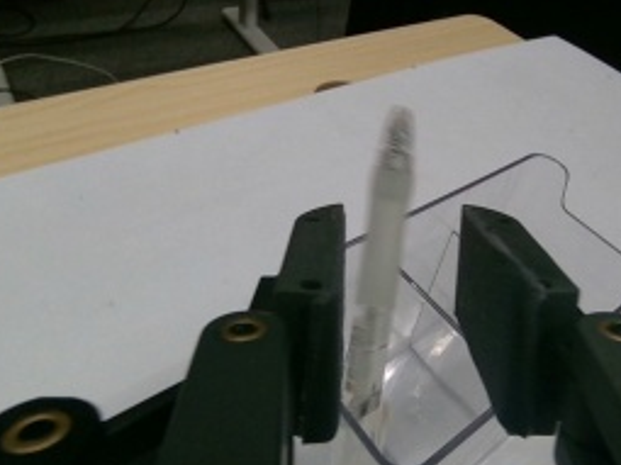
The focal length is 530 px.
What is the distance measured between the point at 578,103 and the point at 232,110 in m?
0.284

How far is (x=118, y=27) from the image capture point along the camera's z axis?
5.717 feet

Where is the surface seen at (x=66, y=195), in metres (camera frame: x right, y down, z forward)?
(-0.132, -0.020, 0.302)

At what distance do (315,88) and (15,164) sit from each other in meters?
0.221

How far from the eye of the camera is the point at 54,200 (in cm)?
29.9

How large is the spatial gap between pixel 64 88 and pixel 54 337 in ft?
4.689

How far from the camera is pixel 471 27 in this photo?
1.815 feet

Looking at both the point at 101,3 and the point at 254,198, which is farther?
the point at 101,3

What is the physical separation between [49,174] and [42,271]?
7.3cm

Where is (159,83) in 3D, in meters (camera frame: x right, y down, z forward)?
(-0.114, -0.113, 0.418)

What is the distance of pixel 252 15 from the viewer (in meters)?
1.774

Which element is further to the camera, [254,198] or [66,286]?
[254,198]

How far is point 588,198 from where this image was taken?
33.8 centimetres

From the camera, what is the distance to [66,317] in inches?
9.81

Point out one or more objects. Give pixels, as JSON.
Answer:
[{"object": "clear box", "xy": [590, 247]}]

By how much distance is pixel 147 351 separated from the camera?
24.0 centimetres

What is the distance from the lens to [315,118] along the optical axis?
1.224 ft

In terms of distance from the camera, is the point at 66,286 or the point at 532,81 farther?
the point at 532,81
